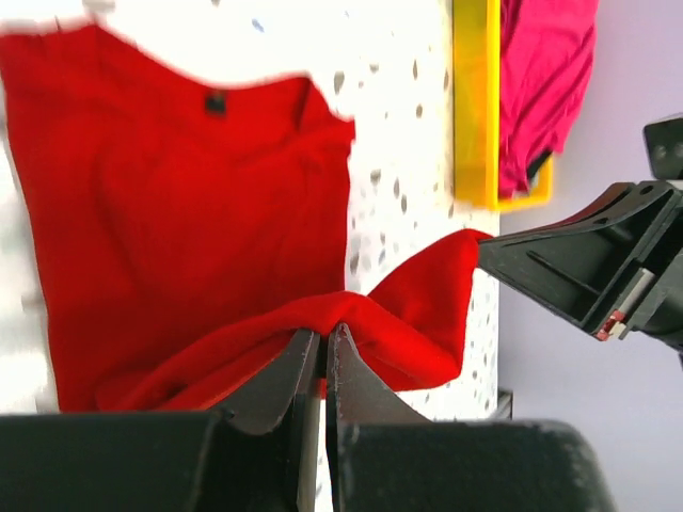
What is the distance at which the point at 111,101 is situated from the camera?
23.3 centimetres

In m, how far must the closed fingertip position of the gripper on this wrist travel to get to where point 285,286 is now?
0.198

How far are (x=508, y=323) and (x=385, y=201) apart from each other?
1.467 ft

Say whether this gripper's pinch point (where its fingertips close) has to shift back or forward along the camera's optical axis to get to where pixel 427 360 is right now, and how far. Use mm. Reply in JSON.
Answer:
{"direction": "forward", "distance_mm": 27}

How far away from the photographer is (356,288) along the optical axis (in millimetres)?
418

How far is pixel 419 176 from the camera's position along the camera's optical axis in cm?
49.4

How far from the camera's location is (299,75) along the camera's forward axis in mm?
337

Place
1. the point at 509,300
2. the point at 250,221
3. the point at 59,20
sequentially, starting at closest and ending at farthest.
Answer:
the point at 59,20 < the point at 250,221 < the point at 509,300

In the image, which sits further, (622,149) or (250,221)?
(622,149)

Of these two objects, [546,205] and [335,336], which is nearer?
[335,336]

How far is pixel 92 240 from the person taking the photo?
23.1cm

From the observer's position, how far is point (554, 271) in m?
0.261

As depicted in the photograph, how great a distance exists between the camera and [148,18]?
0.247 metres

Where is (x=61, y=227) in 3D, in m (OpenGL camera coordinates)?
(-0.153, 0.017, -0.219)

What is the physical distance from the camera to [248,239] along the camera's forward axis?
0.312 metres

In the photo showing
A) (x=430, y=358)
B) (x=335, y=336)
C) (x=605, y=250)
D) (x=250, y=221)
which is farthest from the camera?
(x=250, y=221)

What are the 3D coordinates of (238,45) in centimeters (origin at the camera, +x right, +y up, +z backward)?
(-7.8, 15.3, -29.4)

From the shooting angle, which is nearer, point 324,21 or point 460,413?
point 324,21

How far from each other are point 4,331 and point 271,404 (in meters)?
0.204

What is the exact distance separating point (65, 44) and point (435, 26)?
1.360ft

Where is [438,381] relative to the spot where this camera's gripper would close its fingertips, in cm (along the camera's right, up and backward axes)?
(4.8, -3.0, -3.7)

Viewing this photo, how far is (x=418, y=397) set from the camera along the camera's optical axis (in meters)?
0.533

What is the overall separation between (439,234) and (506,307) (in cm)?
30.5

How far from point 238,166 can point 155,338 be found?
13.1 cm

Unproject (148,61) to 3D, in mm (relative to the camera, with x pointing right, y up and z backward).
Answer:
(-120, 119, -247)

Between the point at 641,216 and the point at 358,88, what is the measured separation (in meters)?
0.263

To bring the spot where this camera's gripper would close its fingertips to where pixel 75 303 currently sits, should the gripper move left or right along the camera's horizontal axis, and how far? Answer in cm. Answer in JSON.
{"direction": "left", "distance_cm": 14.1}
